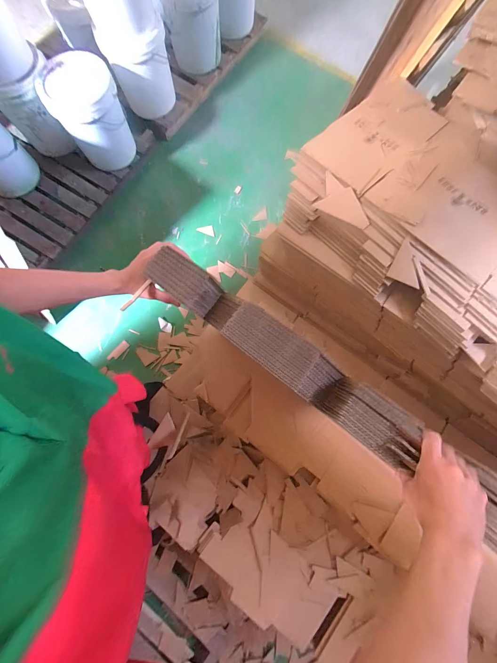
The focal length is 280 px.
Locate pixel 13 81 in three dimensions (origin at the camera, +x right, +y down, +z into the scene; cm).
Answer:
(-100.8, -107.5, 118.4)

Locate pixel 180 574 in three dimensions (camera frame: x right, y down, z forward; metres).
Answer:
(-0.291, 1.047, 1.189)

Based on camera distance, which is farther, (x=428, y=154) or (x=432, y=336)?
(x=428, y=154)

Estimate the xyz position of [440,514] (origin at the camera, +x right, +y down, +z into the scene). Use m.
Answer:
(0.227, 0.217, 0.326)

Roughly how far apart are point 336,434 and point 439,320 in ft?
1.219

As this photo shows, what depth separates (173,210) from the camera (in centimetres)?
173.4

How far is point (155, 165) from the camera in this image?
1.726 metres

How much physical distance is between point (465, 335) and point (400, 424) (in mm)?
282

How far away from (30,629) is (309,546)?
82.1 centimetres

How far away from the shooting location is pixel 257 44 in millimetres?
1971

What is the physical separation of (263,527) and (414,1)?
1.418m

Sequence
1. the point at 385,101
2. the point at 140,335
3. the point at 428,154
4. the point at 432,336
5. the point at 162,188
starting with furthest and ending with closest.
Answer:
the point at 162,188
the point at 140,335
the point at 385,101
the point at 428,154
the point at 432,336

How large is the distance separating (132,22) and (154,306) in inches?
49.43

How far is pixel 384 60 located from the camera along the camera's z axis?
2.729 ft

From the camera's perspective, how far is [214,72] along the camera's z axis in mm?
1767

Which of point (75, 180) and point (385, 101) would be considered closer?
point (385, 101)

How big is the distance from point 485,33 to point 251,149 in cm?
151.6

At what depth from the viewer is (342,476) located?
0.710 metres

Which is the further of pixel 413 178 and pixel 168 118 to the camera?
pixel 168 118

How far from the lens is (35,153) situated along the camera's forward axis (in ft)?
5.023

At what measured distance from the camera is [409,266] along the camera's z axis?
576 mm

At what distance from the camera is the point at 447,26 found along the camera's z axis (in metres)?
0.626

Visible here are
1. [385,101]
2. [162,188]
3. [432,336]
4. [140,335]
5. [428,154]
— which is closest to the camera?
[432,336]
